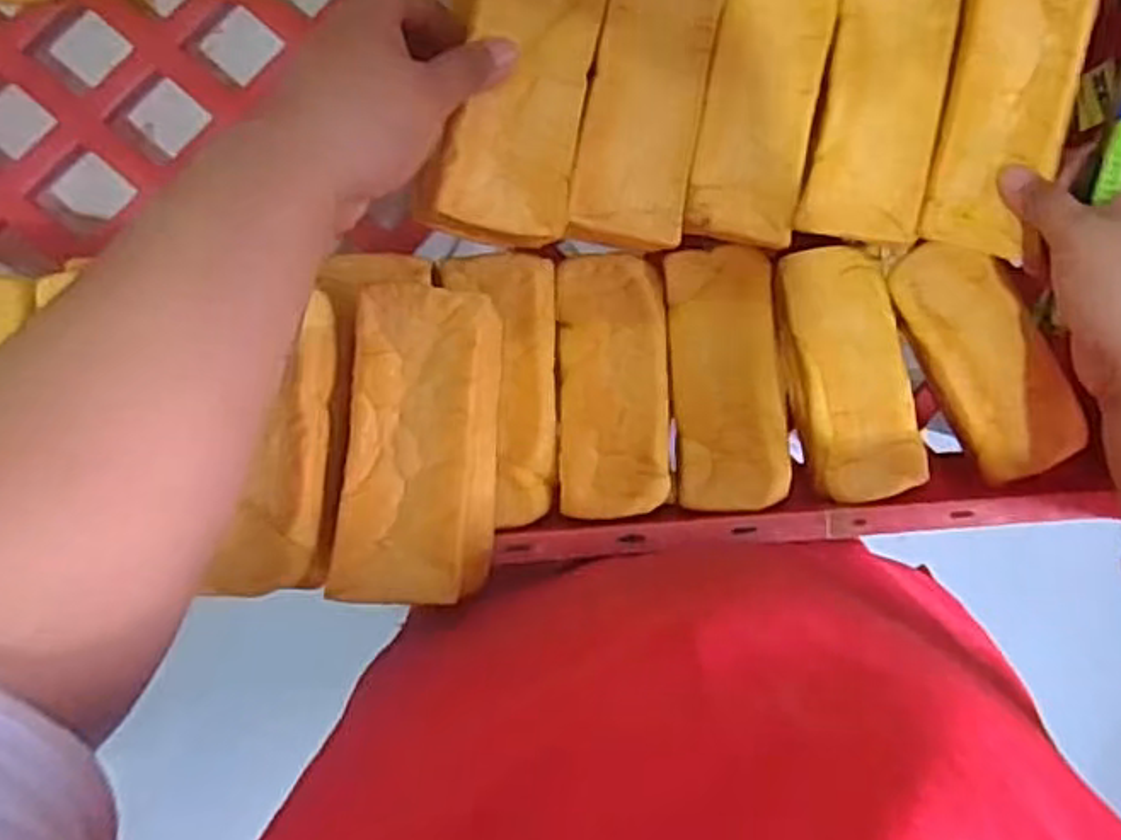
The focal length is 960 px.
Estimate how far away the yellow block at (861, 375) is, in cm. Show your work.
Edges: (817, 247), (874, 502)
Real span ≈ 14.0 cm
Apparent span = √((874 − 817)² + (502 − 247)²) = 261 px
Depth = focal length × real span / apparent span = 960 × 14.0 / 261 = 51.5 cm
